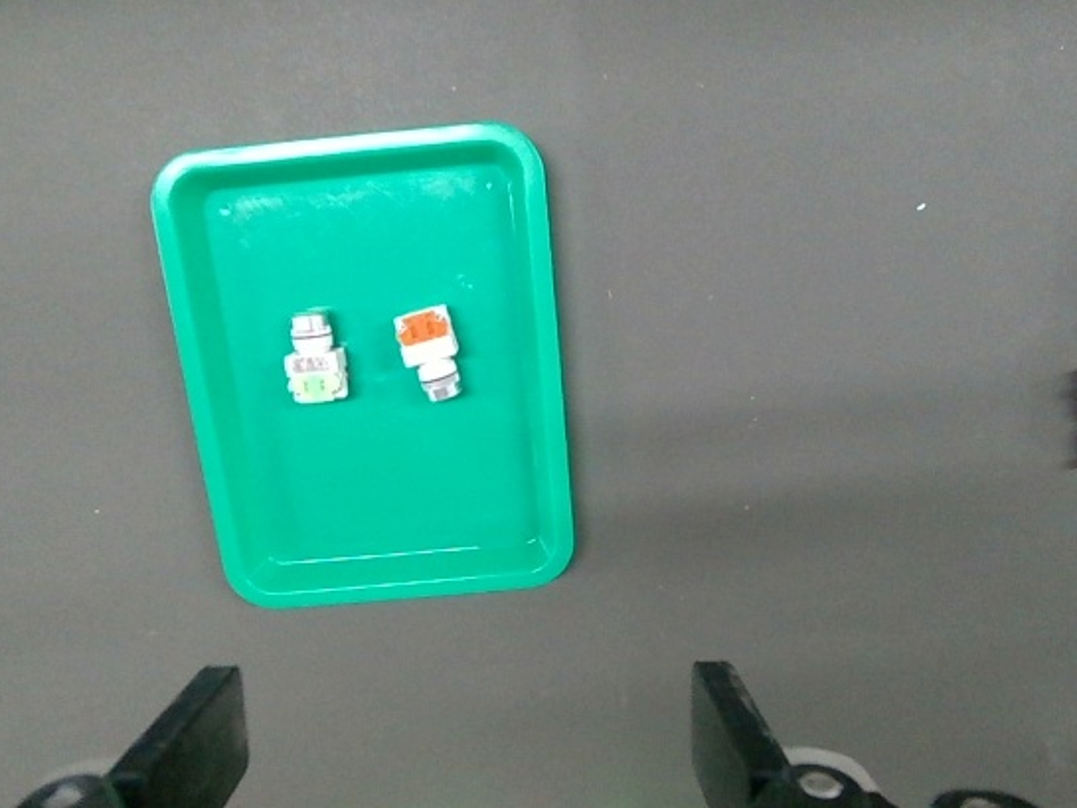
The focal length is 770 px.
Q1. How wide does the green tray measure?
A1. 26.2 cm.

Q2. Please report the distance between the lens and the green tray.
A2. 58.7 cm.

